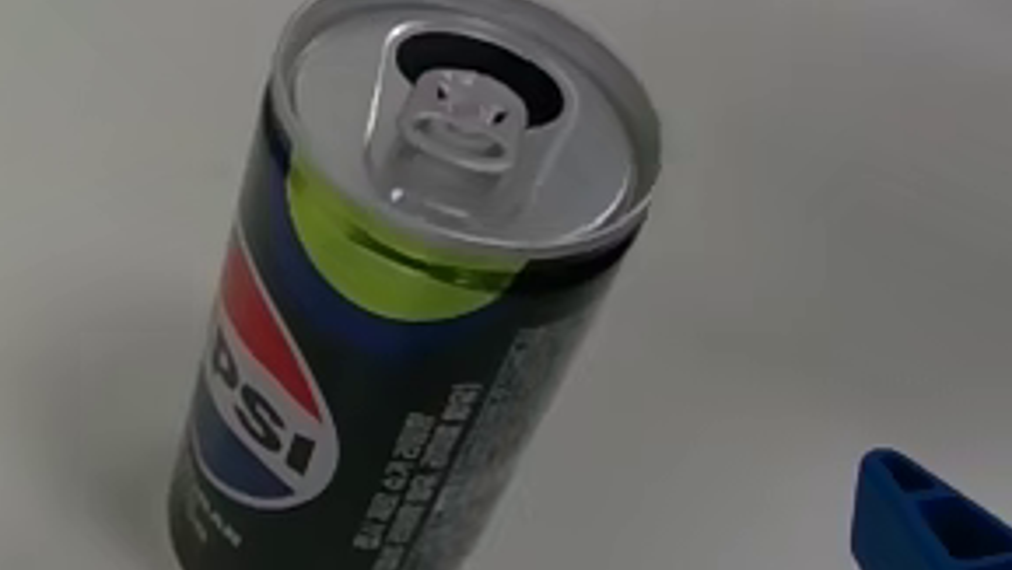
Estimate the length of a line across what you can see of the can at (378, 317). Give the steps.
Actual span ~ 4.8 cm
Edge pixels: (221, 274), (565, 368)
Span in the image = sqrt((565 - 221)**2 + (368 - 274)**2) = 357 px
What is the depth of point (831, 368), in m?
0.295
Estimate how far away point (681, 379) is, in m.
0.284
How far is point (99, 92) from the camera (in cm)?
31.4
